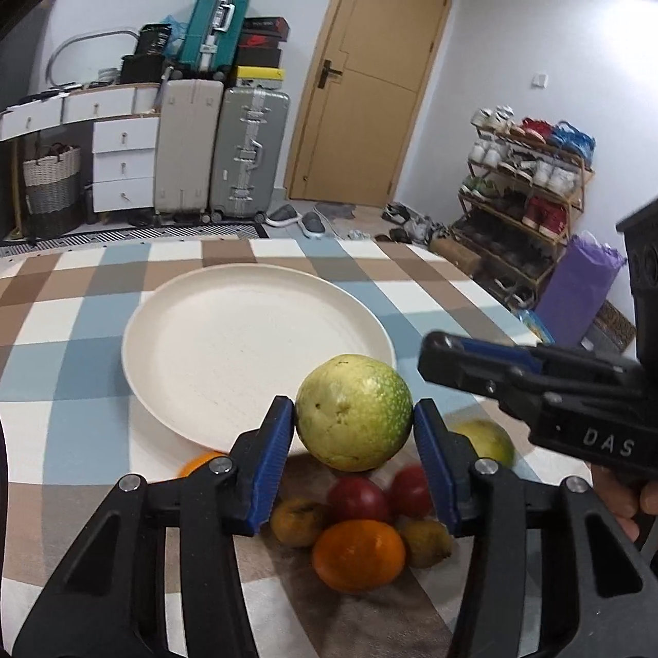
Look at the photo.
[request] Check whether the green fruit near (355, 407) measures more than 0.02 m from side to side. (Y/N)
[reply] Y
